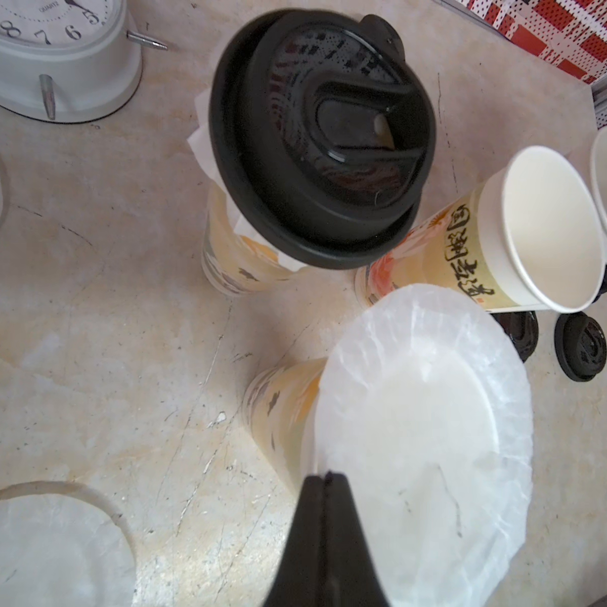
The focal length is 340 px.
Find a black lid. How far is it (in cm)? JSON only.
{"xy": [321, 137], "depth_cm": 11.1}
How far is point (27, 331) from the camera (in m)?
0.21
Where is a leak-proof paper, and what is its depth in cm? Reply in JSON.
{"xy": [427, 422], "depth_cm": 11.3}
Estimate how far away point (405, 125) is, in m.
0.13
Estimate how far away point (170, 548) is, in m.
0.23
